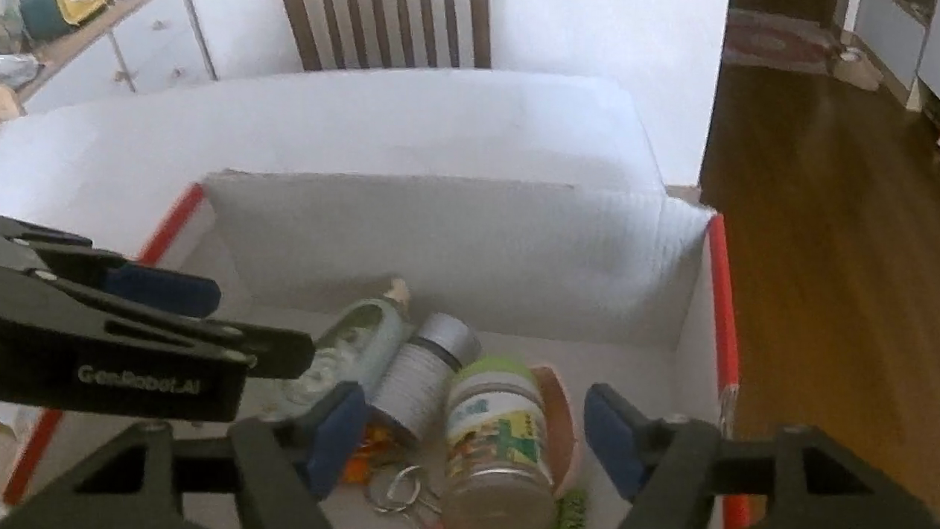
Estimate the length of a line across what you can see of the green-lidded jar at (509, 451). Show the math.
Physical size ≈ 3.9 cm
Edge pixels: (448, 451), (546, 451)
Apparent size = 546 - 448 = 98 px
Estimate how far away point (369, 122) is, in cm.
50.6
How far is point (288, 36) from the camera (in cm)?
122.7
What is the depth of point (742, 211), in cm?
147.6
